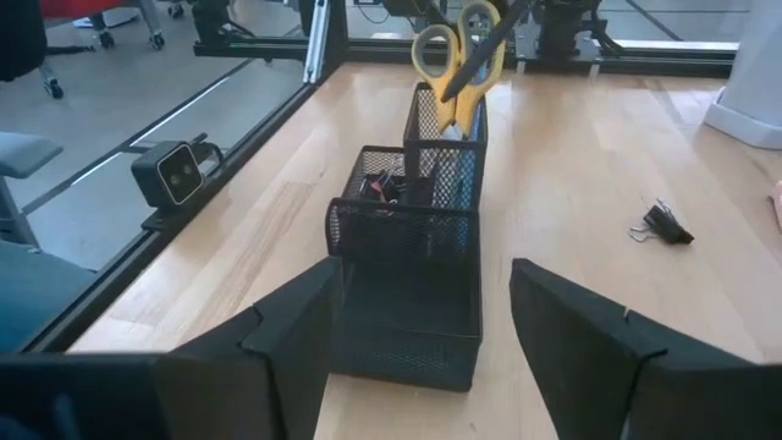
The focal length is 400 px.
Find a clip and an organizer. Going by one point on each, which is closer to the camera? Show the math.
Clip: pixel (664, 227), depth ≈ 30.9 cm
Organizer: pixel (449, 159), depth ≈ 26.4 cm
Compare the depths: 26.4 < 30.9
Closer: organizer
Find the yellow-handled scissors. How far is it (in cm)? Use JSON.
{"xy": [455, 110], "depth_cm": 29.2}
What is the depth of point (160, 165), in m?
0.325
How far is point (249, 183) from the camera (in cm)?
39.1
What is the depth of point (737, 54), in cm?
43.3
